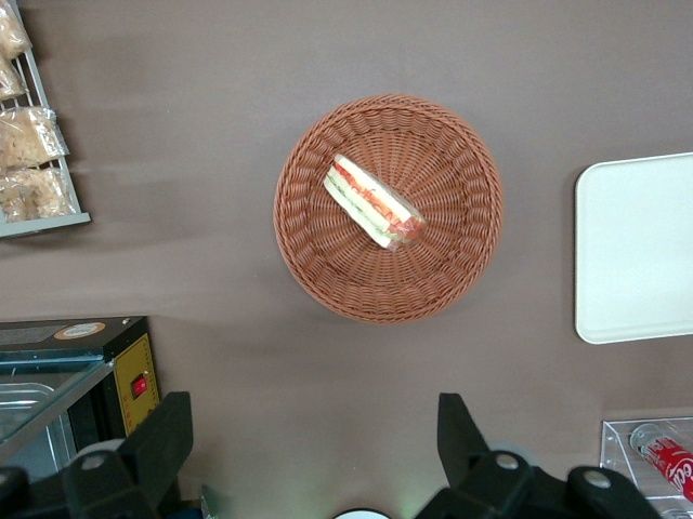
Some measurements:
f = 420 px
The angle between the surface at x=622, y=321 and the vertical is 90°.
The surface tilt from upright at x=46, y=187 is 74°.
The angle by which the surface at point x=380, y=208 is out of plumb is 47°.
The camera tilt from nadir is 12°.
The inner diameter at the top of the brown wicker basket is 28cm.
